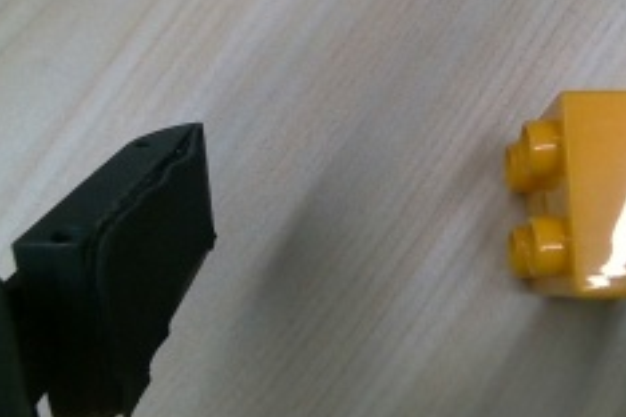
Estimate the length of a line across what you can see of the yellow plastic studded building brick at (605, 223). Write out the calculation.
True span ~ 3.3 cm
Edge pixels: (602, 91), (607, 296)
Span in pixels = sqrt((607 - 602)**2 + (296 - 91)**2) = 205 px
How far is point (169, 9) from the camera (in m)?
0.134
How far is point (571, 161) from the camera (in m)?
0.086
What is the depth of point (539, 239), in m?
0.096
